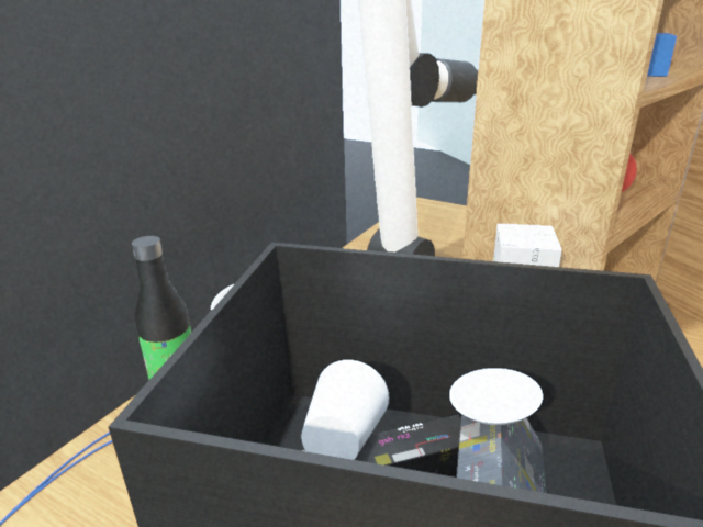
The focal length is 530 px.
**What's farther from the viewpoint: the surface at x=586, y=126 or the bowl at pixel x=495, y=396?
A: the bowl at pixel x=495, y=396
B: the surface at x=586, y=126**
B: the surface at x=586, y=126

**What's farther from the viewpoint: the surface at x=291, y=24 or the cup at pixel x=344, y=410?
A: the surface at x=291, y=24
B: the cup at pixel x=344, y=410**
A: the surface at x=291, y=24

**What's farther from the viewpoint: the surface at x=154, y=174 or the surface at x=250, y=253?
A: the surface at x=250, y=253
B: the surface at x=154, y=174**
A: the surface at x=250, y=253

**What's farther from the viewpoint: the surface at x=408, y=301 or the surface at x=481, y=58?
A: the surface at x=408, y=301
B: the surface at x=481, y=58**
B: the surface at x=481, y=58

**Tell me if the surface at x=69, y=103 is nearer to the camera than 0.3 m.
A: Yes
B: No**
B: No

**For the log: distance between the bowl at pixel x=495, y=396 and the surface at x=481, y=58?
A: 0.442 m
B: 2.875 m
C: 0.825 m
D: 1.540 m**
A: 0.442 m

